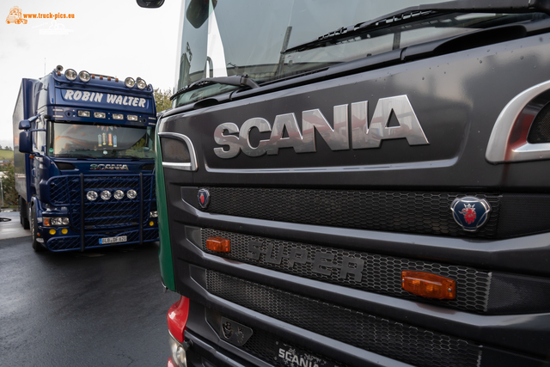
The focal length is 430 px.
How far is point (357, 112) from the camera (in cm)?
242.3
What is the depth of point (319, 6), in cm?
275.3
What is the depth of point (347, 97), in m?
2.458
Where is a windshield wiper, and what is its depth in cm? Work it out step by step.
Pixel: (218, 81)
Edges: (172, 94), (255, 82)
Apparent size = sqrt((255 - 172)^2 + (94 - 82)^2) = 84 px
True size: about 57.6 cm
Distance = focal length * true size / apparent size = 430 * 57.6 / 84 = 294.9 cm
